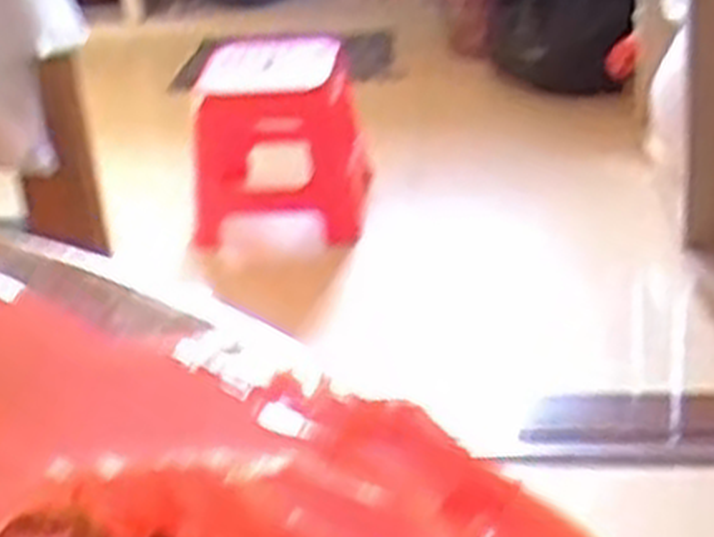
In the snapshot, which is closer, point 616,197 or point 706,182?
point 706,182

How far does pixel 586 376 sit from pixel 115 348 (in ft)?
6.245

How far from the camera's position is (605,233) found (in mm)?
2061

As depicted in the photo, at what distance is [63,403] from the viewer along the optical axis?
0.367m

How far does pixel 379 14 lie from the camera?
2.818m

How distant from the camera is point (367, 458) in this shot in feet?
1.001

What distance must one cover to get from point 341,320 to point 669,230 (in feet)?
1.869

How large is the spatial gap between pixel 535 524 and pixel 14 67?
1125mm

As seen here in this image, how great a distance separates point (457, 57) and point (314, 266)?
0.994 m

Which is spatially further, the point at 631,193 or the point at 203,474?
the point at 631,193

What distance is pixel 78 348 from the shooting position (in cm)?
34.7

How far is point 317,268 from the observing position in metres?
2.079

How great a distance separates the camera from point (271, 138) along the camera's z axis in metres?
2.039

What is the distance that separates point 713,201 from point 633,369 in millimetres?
465

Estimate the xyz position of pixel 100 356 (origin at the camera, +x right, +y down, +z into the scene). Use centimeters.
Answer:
(-7.3, 2.5, 34.8)

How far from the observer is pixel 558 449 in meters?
1.588

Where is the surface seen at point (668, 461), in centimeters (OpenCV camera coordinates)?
(38.9, 24.0, 158.2)

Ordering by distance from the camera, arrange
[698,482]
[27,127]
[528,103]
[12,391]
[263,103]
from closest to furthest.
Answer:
1. [12,391]
2. [27,127]
3. [698,482]
4. [263,103]
5. [528,103]

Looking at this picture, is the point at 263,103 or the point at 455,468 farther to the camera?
the point at 263,103

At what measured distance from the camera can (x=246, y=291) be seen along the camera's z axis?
2.122 metres

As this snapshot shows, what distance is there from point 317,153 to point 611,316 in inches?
22.77

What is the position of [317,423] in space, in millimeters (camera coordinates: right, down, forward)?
(-10, 38, 310)

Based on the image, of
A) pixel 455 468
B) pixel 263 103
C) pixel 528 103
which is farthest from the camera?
pixel 528 103
